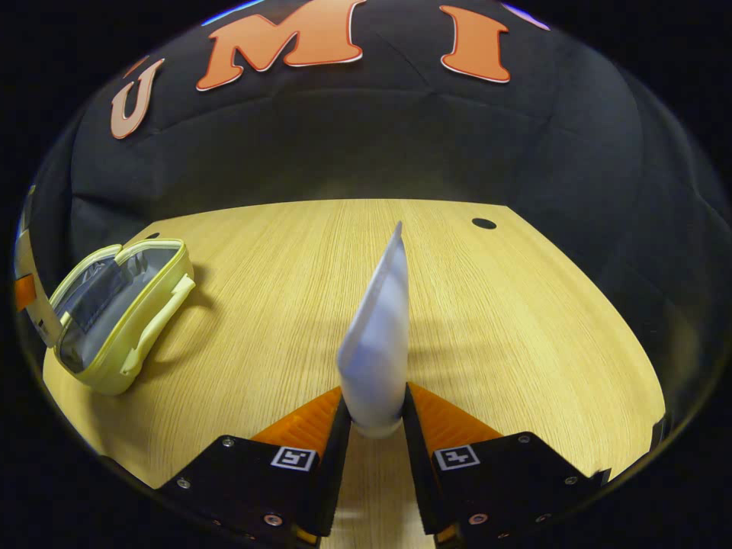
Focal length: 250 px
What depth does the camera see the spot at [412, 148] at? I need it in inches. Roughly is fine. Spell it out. eighteen inches
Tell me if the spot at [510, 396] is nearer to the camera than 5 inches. no
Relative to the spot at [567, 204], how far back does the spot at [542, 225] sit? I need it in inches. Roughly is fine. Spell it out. three inches
